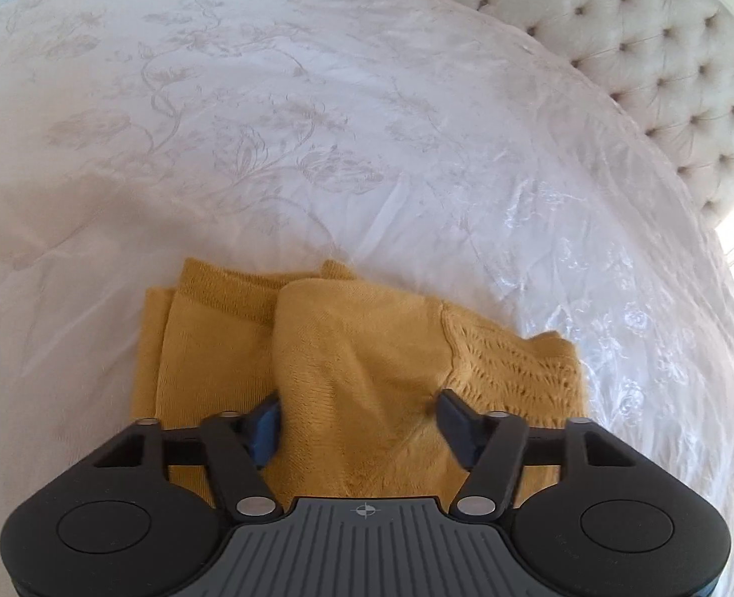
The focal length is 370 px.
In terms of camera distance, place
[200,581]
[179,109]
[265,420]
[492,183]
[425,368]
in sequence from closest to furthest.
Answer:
[200,581] → [265,420] → [425,368] → [179,109] → [492,183]

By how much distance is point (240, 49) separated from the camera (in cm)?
28.8

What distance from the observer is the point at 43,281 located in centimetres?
12.3

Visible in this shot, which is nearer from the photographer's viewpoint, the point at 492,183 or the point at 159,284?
the point at 159,284

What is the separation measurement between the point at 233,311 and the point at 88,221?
0.093 metres

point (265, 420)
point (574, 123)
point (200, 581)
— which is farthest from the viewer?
point (574, 123)

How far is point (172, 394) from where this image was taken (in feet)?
0.407

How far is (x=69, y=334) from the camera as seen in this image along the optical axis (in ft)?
0.395

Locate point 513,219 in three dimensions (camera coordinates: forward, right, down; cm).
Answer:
(31.2, 13.1, -7.1)

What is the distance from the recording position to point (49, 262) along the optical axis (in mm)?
128

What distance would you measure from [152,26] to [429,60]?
401mm

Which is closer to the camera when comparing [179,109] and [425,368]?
[425,368]

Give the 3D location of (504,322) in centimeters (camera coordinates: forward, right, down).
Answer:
(23.0, 8.8, 1.5)

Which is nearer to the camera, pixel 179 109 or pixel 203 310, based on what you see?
pixel 203 310

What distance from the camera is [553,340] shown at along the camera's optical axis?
191 mm

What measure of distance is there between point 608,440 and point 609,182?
0.662 metres

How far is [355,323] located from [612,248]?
0.405 metres

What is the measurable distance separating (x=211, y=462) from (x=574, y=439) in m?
0.088

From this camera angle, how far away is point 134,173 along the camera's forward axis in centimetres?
16.8

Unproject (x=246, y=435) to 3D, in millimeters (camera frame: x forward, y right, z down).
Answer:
(97, -34, 39)

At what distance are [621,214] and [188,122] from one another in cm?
61.3

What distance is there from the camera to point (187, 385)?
0.128m

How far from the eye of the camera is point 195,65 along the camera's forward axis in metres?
0.247
